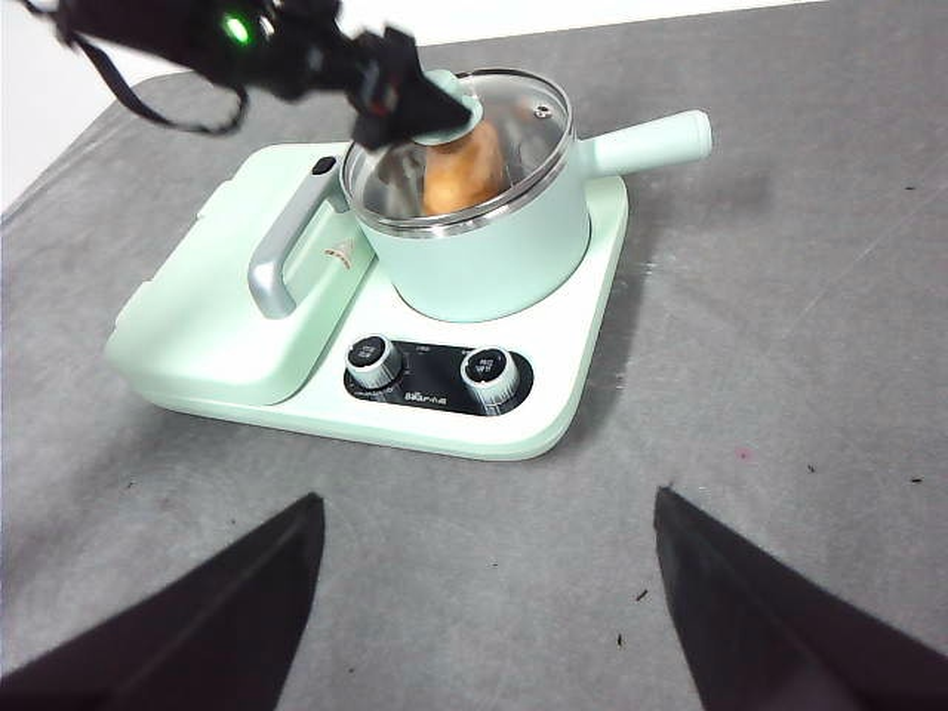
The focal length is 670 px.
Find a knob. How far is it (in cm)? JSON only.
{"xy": [374, 362], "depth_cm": 43.1}
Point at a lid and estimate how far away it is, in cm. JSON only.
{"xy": [528, 110], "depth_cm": 43.6}
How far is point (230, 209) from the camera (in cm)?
56.5
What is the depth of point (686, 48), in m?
0.689
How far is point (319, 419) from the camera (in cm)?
44.5
